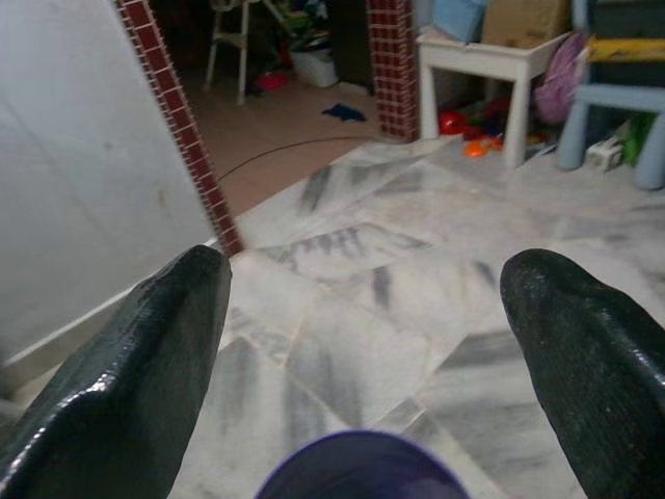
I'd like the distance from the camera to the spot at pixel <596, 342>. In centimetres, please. 6.7
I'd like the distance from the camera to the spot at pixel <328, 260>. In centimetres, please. 127.1
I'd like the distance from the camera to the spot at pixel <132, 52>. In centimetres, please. 98.7
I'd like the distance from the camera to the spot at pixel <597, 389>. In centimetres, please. 6.7
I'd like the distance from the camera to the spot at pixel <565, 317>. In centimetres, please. 7.5
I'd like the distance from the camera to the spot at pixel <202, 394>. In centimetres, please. 8.3
